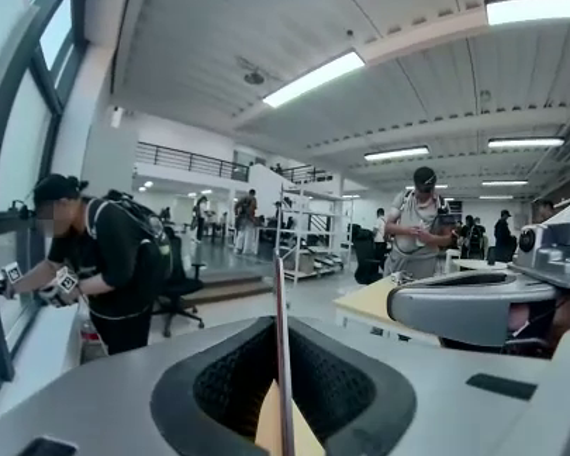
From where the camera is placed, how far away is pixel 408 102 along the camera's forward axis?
232.8cm

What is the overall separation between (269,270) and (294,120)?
2.750 metres

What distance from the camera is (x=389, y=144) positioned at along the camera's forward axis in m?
3.593

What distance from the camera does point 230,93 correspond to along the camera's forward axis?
249.4 cm

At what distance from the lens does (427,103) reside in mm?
2272

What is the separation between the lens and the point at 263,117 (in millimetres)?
3156

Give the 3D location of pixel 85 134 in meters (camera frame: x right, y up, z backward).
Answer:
(-1.538, 0.709, -1.164)

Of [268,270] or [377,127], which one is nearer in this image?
[377,127]

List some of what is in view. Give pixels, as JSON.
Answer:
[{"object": "card stand", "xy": [277, 299]}]

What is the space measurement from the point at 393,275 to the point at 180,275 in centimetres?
212.6

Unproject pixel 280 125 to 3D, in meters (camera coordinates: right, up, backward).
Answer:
(-0.063, 1.767, -3.441)

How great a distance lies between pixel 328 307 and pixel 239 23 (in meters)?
3.418

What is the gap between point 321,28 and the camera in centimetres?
140.1

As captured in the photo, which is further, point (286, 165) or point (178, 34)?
point (286, 165)

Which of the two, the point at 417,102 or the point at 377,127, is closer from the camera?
the point at 417,102

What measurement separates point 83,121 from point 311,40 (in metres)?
2.079

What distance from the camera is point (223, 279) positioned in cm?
307.6

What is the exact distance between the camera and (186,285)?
6.670ft
